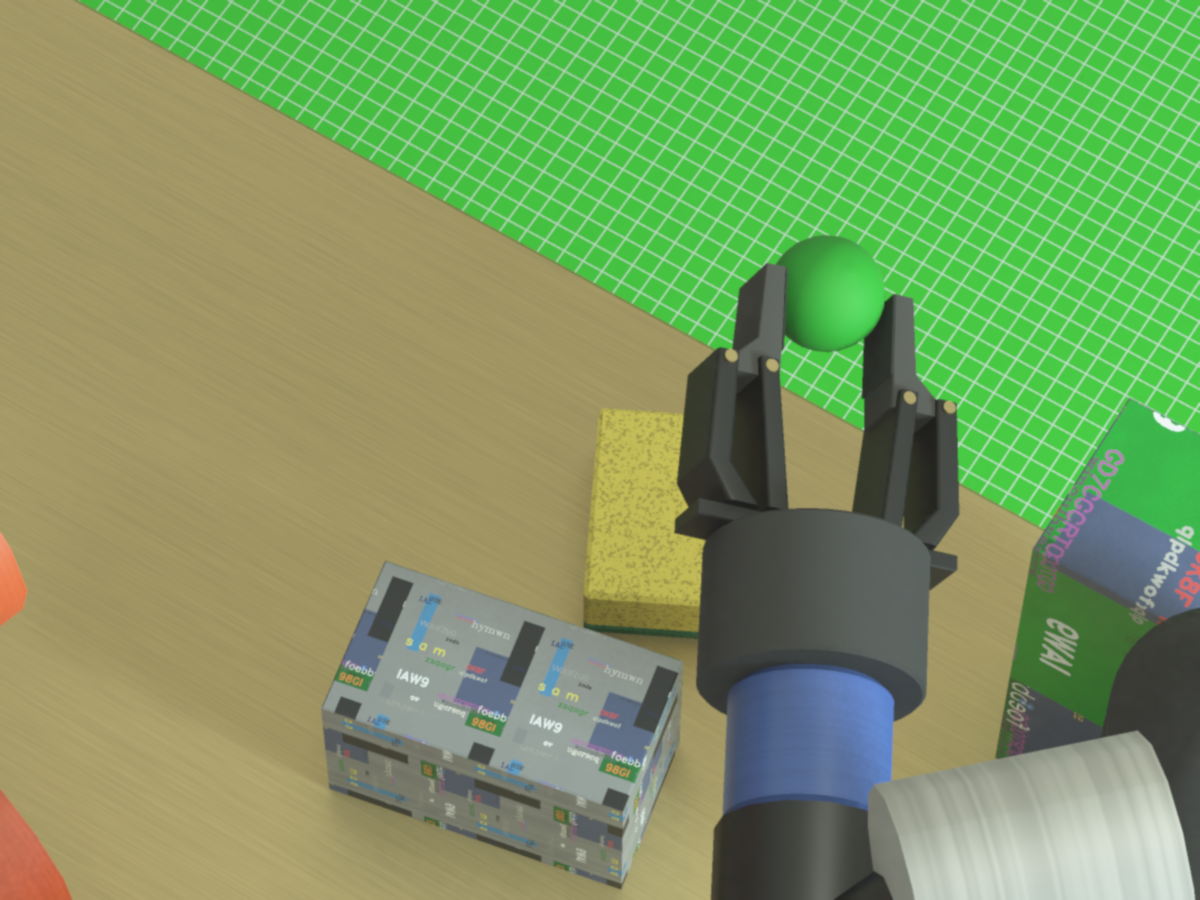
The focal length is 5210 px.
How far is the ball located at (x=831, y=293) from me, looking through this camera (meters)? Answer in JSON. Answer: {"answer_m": 1.75}
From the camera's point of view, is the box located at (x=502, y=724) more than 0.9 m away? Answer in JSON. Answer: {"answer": true}
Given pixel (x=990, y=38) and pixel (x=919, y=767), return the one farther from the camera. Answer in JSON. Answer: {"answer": "pixel (x=990, y=38)"}
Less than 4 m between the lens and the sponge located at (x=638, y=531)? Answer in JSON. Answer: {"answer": true}
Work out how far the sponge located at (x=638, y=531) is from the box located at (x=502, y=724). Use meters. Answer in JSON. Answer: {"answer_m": 0.13}
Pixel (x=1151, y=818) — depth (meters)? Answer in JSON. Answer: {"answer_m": 1.56}
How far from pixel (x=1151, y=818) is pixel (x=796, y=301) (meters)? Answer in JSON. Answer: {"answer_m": 0.27}
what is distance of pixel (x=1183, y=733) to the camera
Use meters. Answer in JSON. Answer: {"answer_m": 1.81}
